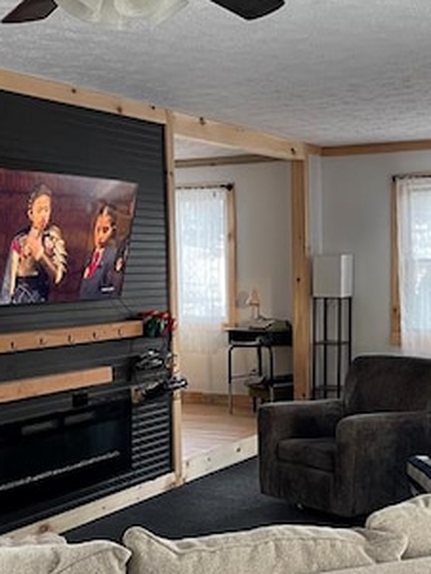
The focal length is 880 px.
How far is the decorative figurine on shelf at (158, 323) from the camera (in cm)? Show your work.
Opposite edges: (142, 325), (176, 325)
True size ≈ 20.5 cm
Size in the image = 176 − 142 = 34 px
Depth = focal length × true size / size in the image = 880 × 20.5 / 34 = 530.6 cm
